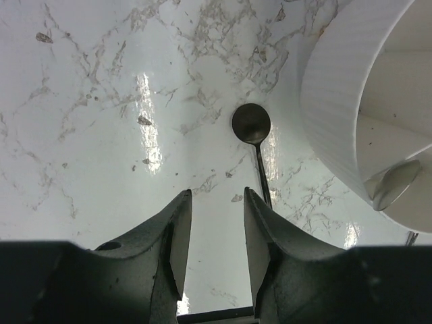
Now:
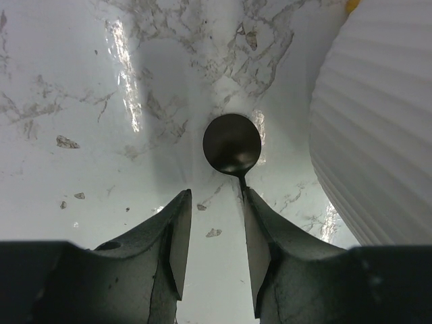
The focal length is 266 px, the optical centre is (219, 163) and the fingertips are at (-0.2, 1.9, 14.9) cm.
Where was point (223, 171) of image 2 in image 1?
[245, 142]
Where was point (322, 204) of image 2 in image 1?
[318, 177]
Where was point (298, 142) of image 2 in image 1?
[296, 125]
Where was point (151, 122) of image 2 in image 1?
[199, 108]
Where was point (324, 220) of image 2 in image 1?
[321, 192]
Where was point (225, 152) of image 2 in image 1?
[247, 130]
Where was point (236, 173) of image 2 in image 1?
[254, 144]
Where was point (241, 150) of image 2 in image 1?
[257, 129]
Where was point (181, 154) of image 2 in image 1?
[217, 132]
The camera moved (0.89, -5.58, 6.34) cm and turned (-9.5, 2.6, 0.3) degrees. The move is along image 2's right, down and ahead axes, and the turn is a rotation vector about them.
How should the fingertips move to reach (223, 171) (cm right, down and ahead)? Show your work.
In image 1: (245, 142)
Lens distortion: small
Corrected for the turn = (245, 142) rotated by (9.5, -2.6, -0.3) degrees = (233, 97)
Parallax in y = 97 - 171 = -74 px
Pixels from centre = 97 - 163 = -66 px
Depth = (focal length * move down - pixels from centre * move ahead) / parallax = (266 * (-5.58) - (-66) * 6.34) / (-74) = (-1484.28 - (-418.44)) / (-74) = -1065.84 / (-74) = 14.4 cm
Right of the camera = (x - centre x) * depth / focal length = (223 - 219) * 14.4 / 266 = 0.2 cm
Down from the camera = (y - centre y) * depth / focal length = (171 - 163) * 14.4 / 266 = 0.4 cm
Offset = (right, down, depth) - fingertips = (0.2, 0.4, 14.4) - (-0.2, 1.9, 14.9) = (0.4, -1.5, -0.5) cm
Between the fingers? maybe
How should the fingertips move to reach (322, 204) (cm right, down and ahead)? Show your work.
In image 1: (318, 177)
Lens distortion: small
Corrected for the turn = (318, 177) rotated by (9.5, -2.6, -0.3) degrees = (305, 132)
Parallax in y = 132 - 204 = -72 px
Pixels from centre = 132 - 163 = -31 px
Depth = (focal length * move down - pixels from centre * move ahead) / parallax = (266 * (-5.58) - (-31) * 6.34) / (-72) = (-1484.28 - (-196.54)) / (-72) = -1287.74 / (-72) = 17.9 cm
Right of the camera = (x - centre x) * depth / focal length = (322 - 219) * 17.9 / 266 = 6.9 cm
Down from the camera = (y - centre y) * depth / focal length = (204 - 163) * 17.9 / 266 = 2.8 cm
Offset = (right, down, depth) - fingertips = (6.9, 2.8, 17.9) - (-0.2, 1.9, 14.9) = (7.1, 0.9, 3.0) cm
Between the fingers? no
